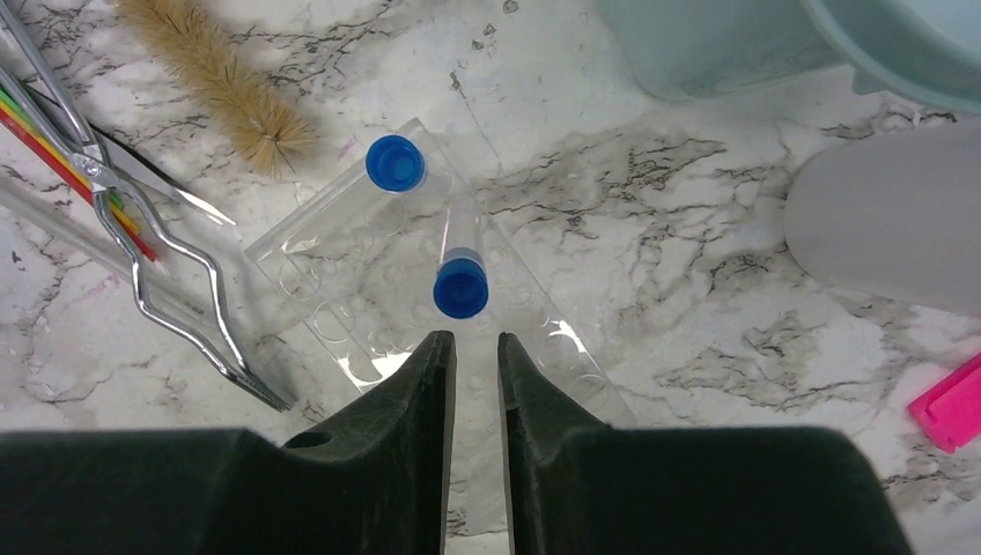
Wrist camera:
* **the blue cap at 461,295 z-depth:** 122 millimeters
* **the metal tweezers at 80,149 depth (from camera):** 191 millimeters
* **estimated width of the blue cap at 461,295:** 13 millimeters
